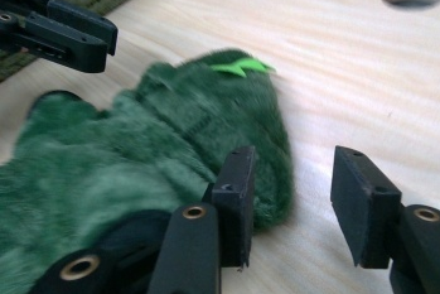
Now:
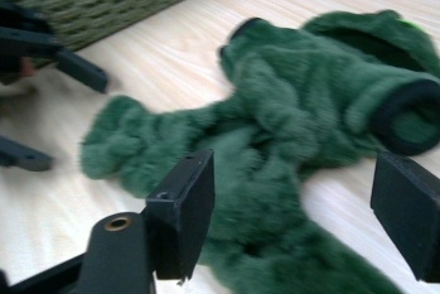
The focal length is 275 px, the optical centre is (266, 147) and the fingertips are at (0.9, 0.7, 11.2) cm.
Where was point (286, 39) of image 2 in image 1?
[70, 122]
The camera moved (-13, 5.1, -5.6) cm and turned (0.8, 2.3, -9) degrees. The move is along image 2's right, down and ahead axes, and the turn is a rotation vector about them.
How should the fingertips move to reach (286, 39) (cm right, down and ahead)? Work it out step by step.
In image 1: (70, 122)
Lens distortion: small
With the camera's turn undone = (70, 122) rotated by (-0.8, -2.3, 9) degrees = (60, 93)
Shift in x = 60 - 286 = -226 px
Pixels from centre = 60 - 266 = -206 px
Depth = (focal length * move right - pixels from centre * move ahead) / shift = (275 * (-13) - (-206) * (-5.6)) / (-226) = (-3575 - 1153.6) / (-226) = -4728.6 / (-226) = 20.9 cm
Right of the camera = (x - centre x) * depth / focal length = (286 - 266) * 20.9 / 275 = 1.5 cm
Down from the camera = (y - centre y) * depth / focal length = (39 - 147) * 20.9 / 275 = -8.2 cm
From the fingertips = (right, down, depth) - fingertips = (1.5, -8.2, 20.9) - (0.9, 0.7, 11.2) = (0.6, -8.9, 9.7) cm
Would the fingertips close on that exact spot? no
